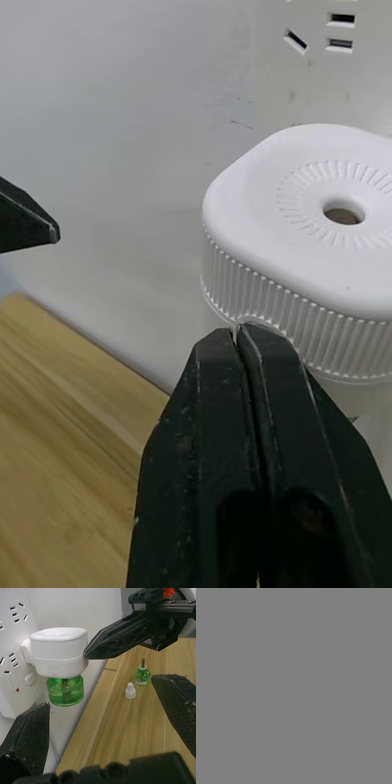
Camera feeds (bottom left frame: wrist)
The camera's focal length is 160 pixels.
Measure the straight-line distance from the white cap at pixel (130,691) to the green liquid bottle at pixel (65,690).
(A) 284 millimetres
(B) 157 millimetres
A
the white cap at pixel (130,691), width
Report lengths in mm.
27 millimetres
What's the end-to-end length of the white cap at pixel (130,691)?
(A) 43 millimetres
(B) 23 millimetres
A
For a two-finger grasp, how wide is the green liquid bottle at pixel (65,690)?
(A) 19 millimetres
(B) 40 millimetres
B
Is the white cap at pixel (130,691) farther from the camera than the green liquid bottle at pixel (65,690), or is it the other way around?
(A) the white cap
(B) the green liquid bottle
A
